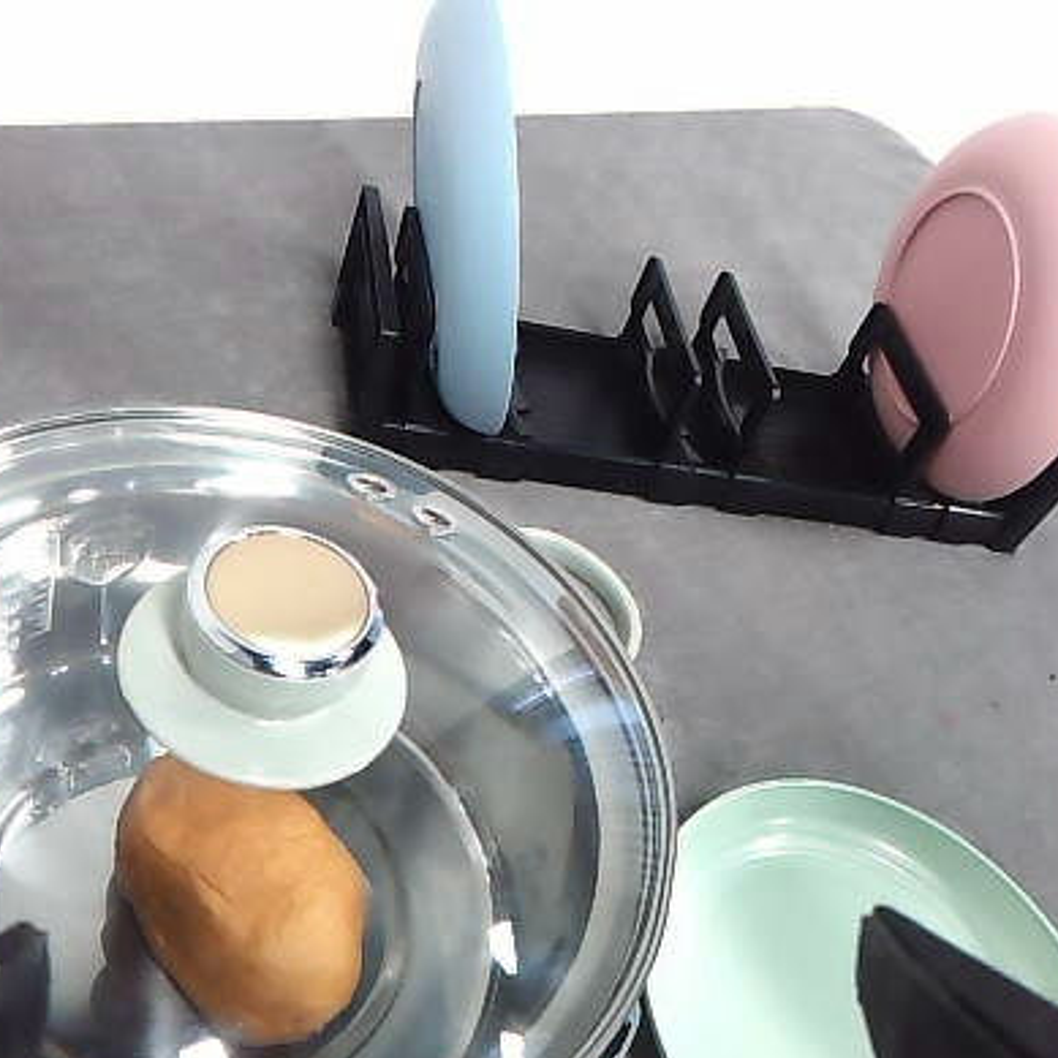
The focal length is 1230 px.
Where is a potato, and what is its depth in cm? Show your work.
Pixel: (248, 896)
Edges: (145, 772), (339, 1011)
Span in the image = √((339 - 145)² + (1011 - 772)²) = 308 px
Physical span ≈ 8.9 cm
Distance from the camera = focal length · physical span / span in the image = 1230 · 8.9 / 308 = 35.5 cm
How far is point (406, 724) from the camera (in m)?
0.45
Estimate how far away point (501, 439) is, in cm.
62.8
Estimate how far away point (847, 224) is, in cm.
96.3
